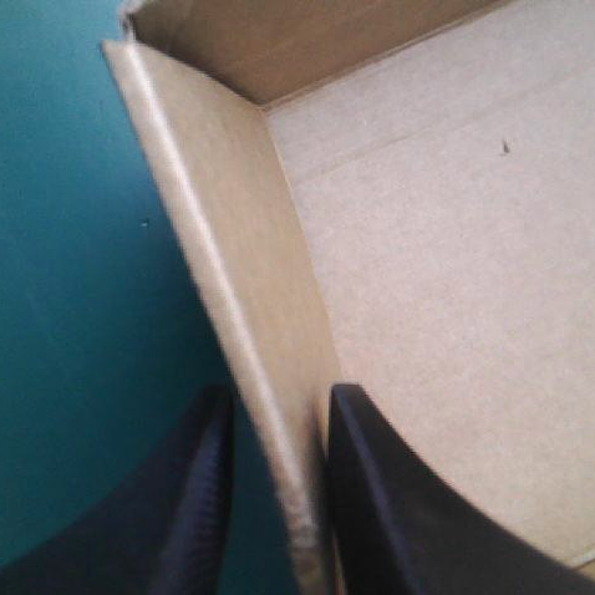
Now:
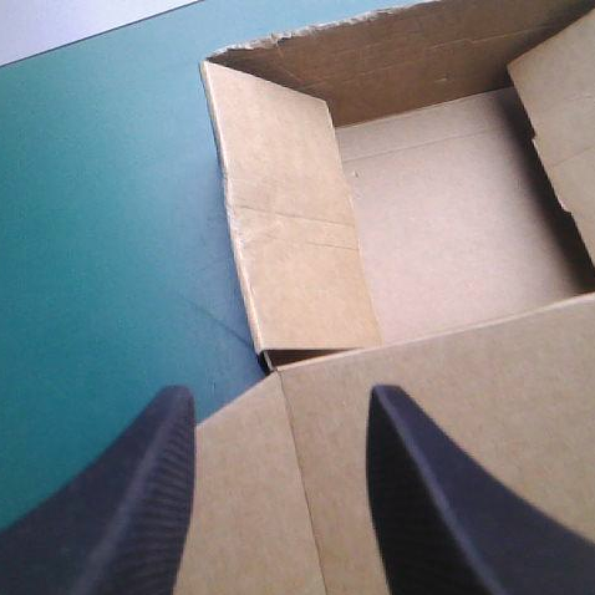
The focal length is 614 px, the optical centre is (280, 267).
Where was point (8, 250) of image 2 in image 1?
out of view
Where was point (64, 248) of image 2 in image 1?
out of view
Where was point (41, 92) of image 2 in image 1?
out of view
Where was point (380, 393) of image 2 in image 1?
on the gripper
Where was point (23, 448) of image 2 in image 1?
out of view
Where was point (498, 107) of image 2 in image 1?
out of view
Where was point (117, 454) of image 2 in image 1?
on the gripper
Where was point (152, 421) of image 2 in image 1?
on the gripper
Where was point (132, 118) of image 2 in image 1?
out of view
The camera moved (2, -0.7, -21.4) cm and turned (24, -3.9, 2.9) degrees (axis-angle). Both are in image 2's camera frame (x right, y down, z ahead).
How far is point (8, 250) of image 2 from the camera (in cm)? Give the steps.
Match in image 1: out of view, so can't triangulate
Depth by eye ≈ 44.6 cm
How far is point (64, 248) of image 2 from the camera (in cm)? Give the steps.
Match in image 1: out of view, so can't triangulate
Depth by eye ≈ 44.6 cm
